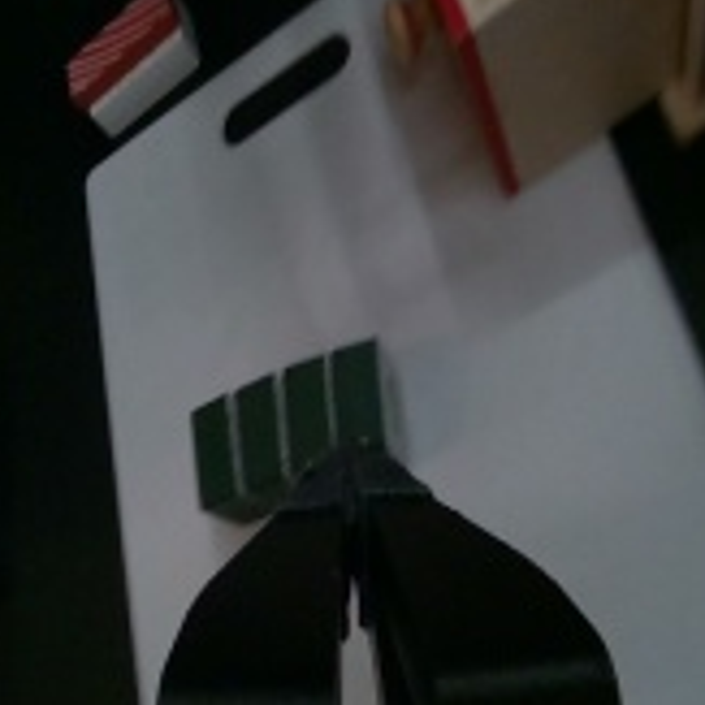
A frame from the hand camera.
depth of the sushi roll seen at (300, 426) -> The camera is 293 mm from the sushi roll seen at (300, 426).
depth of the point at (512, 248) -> The camera is 320 mm from the point at (512, 248).
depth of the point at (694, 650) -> The camera is 245 mm from the point at (694, 650).
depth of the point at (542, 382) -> The camera is 296 mm from the point at (542, 382).
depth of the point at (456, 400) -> The camera is 308 mm from the point at (456, 400).
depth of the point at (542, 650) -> The camera is 75 mm from the point at (542, 650).
